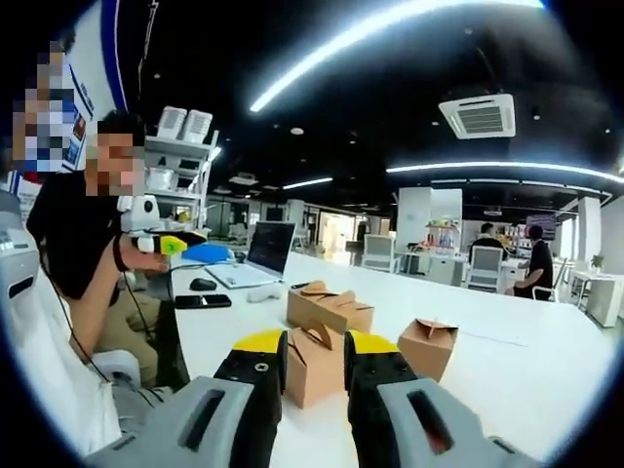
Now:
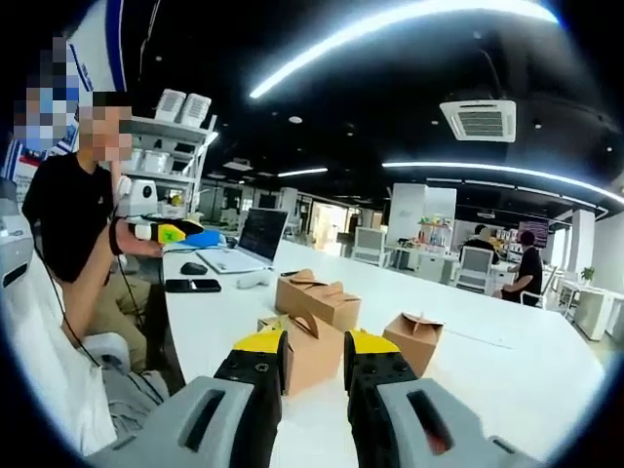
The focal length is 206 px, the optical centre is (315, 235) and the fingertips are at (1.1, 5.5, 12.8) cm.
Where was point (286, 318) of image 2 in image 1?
[298, 331]
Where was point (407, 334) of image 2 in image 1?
[422, 340]
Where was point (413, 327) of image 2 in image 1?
[429, 332]
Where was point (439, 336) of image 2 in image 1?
[455, 340]
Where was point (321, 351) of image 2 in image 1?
[335, 362]
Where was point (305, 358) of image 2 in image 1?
[319, 370]
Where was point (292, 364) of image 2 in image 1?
[306, 376]
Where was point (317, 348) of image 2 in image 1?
[331, 359]
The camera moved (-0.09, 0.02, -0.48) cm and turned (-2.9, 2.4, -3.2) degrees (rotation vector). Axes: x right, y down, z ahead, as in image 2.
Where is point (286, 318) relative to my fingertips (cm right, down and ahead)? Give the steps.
In image 1: (298, 331)
Lens distortion: small
With the camera's turn undone = (298, 331) rotated by (2.9, -2.4, 3.2) degrees = (285, 318)
Shift in x = 285 - 286 = -1 px, too small to triangulate
Depth ≈ 29.1 cm
Right of the camera ≈ -4.5 cm
Down from the camera ≈ 12.6 cm
Offset = (right, down, depth) - fingertips = (-4.5, 12.6, 29.1) - (1.1, 5.5, 12.8) = (-5.6, 7.1, 16.3) cm
Would the fingertips close on that exact spot? no
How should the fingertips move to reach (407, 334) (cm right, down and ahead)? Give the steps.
In image 1: (422, 340)
Lens distortion: too large to triangulate
Depth ≈ 27.8 cm
Right of the camera ≈ 14.6 cm
Down from the camera ≈ 16.0 cm
Offset = (right, down, depth) - fingertips = (14.6, 16.0, 27.8) - (1.1, 5.5, 12.8) = (13.5, 10.5, 15.0) cm
Would the fingertips close on that exact spot? no
